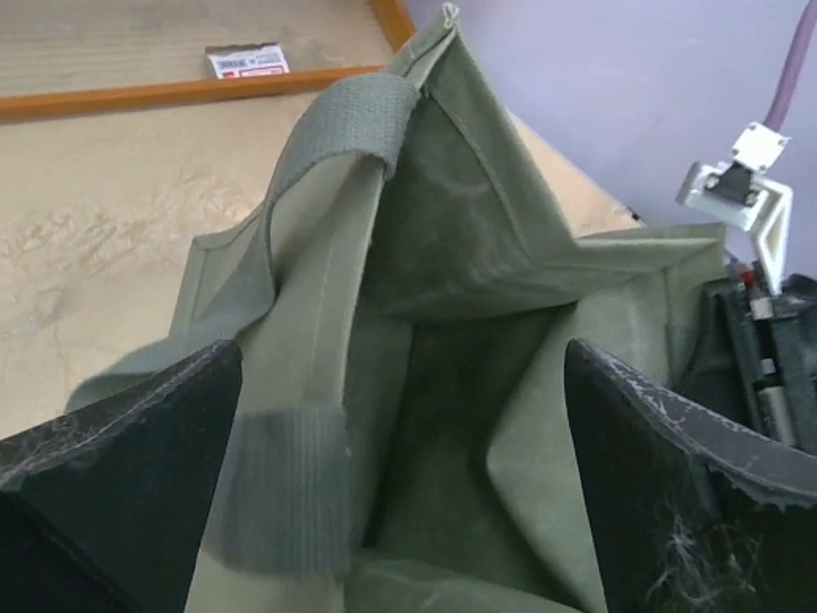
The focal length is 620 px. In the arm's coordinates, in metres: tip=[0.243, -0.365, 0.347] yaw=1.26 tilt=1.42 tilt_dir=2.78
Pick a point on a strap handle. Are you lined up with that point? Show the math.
Strap handle: at (337, 142)
Going straight down, the gripper lands at: (253, 543)
Error right in the picture ≈ -0.020 m (as if seen from straight overhead; perspective puts the point's pixel right of the landing spot)
Error up in the picture ≈ 0.070 m
Picture right, in the arm's axes = (cos(yaw), sin(yaw)) = (cos(1.26), sin(1.26)) = (0.306, 0.952)
Picture up, in the arm's axes = (-sin(yaw), cos(yaw)) = (-0.952, 0.306)
Move = error right * picture right + error up * picture up = -0.020 * (0.306, 0.952) + 0.070 * (-0.952, 0.306) = (-0.073, 0.002) m
Target = tip + move = (0.243, -0.365) + (-0.073, 0.002) = (0.170, -0.363) m
Length of the move = sqrt((-0.073)^2 + 0.002^2) = 0.073 m
Lined up (within 0.02 m)? 0.073 >= 0.02, so no
